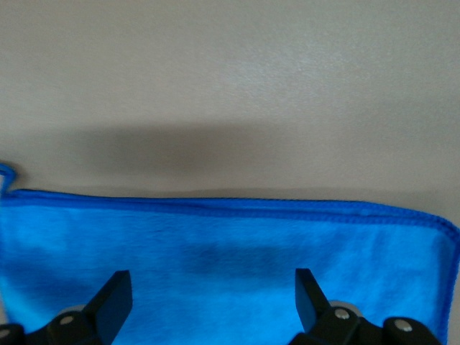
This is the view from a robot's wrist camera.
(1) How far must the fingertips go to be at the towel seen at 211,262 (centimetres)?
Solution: 1.9 centimetres
